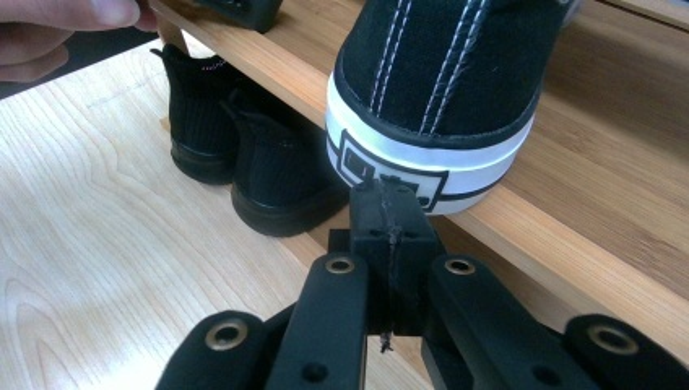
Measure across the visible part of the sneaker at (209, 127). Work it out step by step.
Real size ~ 11.2 cm
Edge pixels: (196, 58), (220, 183)
Size in the image = sqrt((220 - 196)**2 + (183 - 58)**2) = 127 px
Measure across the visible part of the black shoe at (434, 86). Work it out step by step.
Real size ~ 7.1 cm
Edge pixels: (339, 56), (532, 117)
Size in the image = sqrt((532 - 339)**2 + (117 - 56)**2) = 202 px
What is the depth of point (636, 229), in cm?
12.3
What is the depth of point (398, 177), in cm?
10.2
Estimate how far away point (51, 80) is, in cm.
44.5
